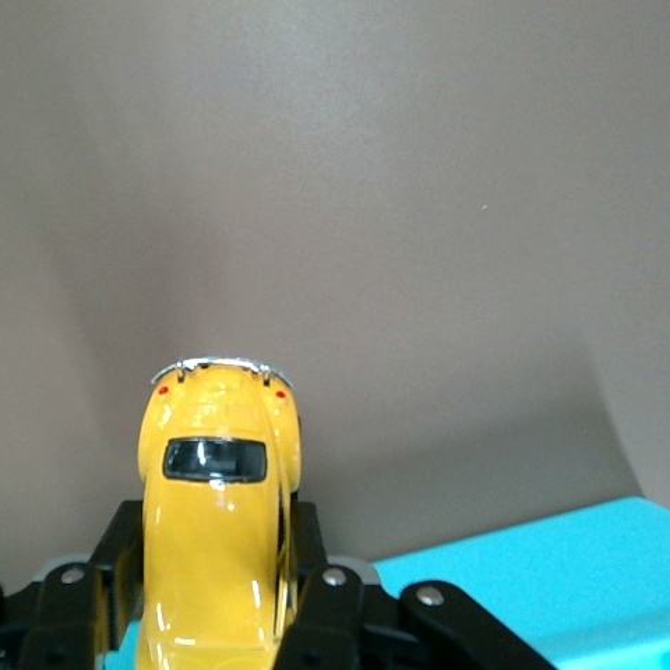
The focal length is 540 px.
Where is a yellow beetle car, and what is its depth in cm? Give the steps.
Position in the image: (219, 461)
Edge pixels: (142, 513), (287, 514)
Apparent size = sqrt((287 - 142)^2 + (514 - 513)^2) = 145 px
Physical size ≈ 3.6 cm
Distance from the camera = focal length * physical size / apparent size = 540 * 3.6 / 145 = 13.4 cm
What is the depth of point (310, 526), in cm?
14.2
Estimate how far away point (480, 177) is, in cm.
25.1
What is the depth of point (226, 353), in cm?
26.6
